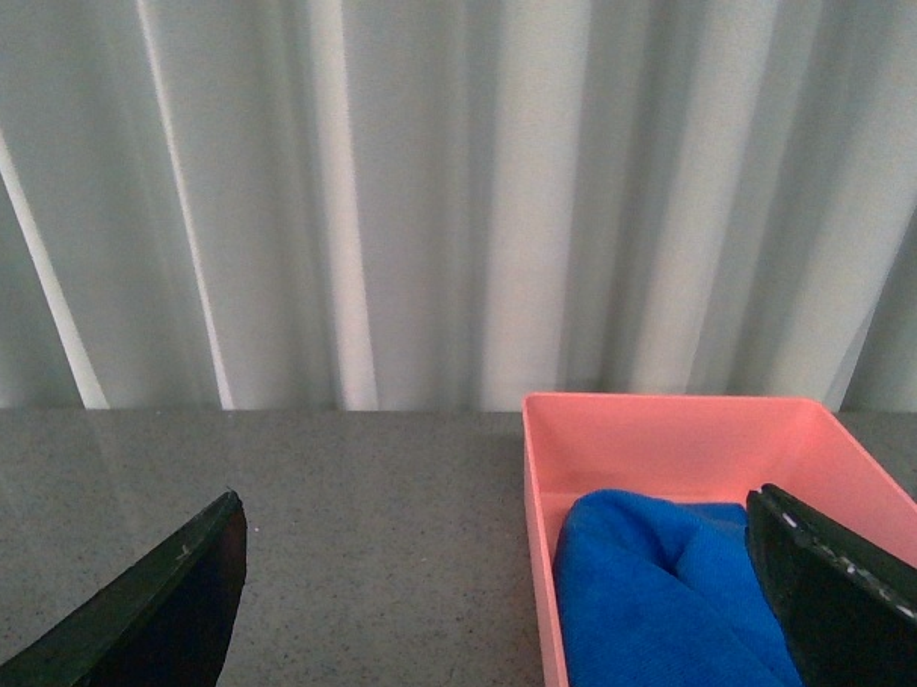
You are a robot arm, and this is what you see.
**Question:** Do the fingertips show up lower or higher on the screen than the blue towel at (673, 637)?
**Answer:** Higher

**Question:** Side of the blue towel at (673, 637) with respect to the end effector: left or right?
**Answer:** Right

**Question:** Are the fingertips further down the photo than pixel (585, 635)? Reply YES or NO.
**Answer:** NO

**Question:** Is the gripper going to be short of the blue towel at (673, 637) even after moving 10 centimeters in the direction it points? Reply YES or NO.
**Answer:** YES

